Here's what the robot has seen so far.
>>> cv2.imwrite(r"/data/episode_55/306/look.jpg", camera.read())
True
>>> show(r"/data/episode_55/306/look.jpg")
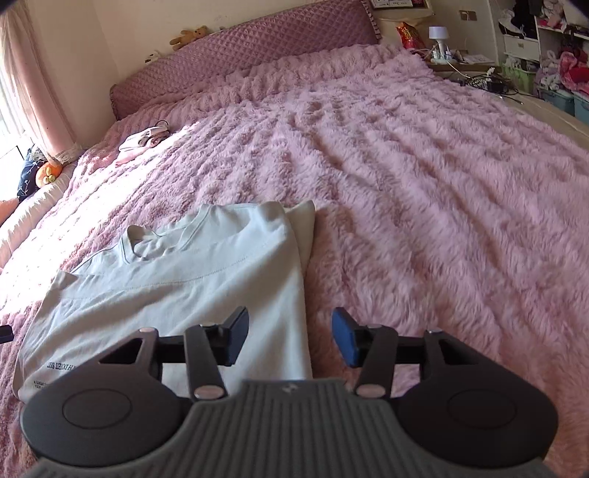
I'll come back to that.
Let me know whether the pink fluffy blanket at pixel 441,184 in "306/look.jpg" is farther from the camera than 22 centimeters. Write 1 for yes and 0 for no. 1
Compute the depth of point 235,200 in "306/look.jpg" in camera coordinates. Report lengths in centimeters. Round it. 41 centimeters.
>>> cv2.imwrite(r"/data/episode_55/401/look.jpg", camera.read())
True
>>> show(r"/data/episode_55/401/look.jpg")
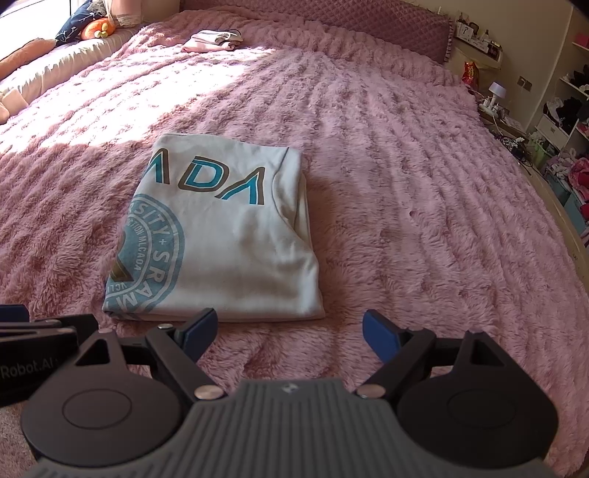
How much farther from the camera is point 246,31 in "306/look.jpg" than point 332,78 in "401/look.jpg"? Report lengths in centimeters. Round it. 48 centimeters.
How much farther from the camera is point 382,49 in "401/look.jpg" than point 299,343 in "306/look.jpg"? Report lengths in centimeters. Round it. 111 centimeters.
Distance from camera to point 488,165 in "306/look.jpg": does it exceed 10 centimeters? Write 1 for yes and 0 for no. 1
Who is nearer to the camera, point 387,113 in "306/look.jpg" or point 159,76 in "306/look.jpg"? Point 387,113 in "306/look.jpg".
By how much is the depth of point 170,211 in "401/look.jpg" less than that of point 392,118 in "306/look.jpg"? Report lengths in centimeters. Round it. 18 centimeters.
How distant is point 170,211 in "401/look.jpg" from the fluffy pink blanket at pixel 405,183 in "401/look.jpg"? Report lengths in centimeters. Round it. 42 centimeters.
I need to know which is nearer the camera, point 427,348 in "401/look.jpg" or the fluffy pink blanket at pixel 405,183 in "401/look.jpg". Point 427,348 in "401/look.jpg".
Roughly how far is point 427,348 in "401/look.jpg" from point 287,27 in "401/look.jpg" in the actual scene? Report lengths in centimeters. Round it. 189 centimeters.
